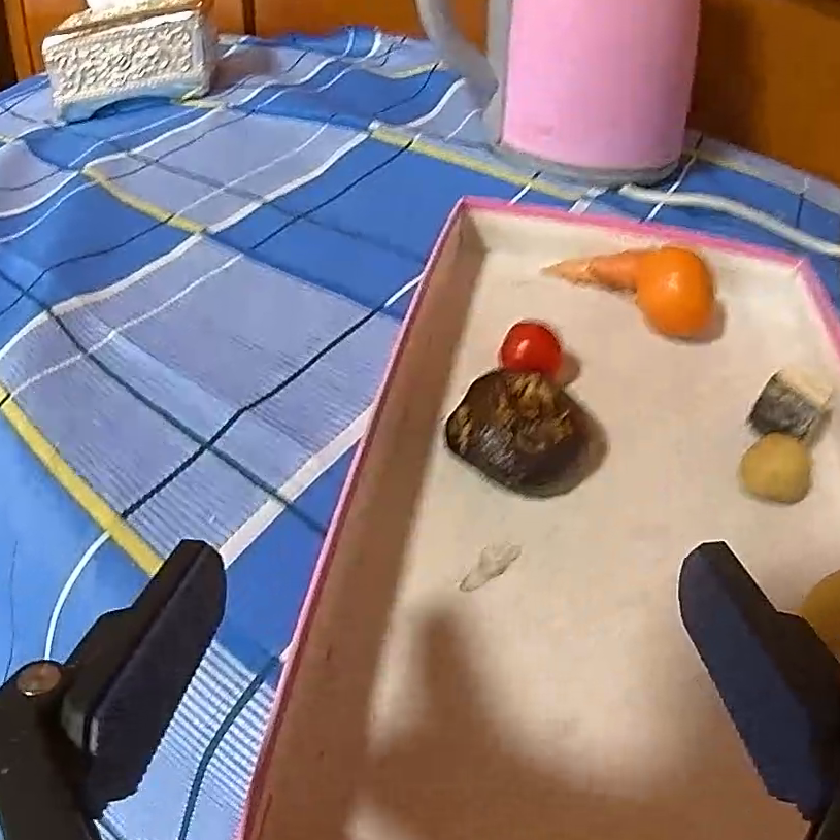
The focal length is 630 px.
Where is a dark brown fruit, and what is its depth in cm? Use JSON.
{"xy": [515, 425], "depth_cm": 20.6}
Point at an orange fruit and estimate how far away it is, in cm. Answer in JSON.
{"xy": [670, 280], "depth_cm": 26.6}
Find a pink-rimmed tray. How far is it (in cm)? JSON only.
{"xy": [515, 760], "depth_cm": 14.6}
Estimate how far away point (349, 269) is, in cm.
32.0
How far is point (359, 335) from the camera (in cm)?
28.0
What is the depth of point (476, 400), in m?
0.22
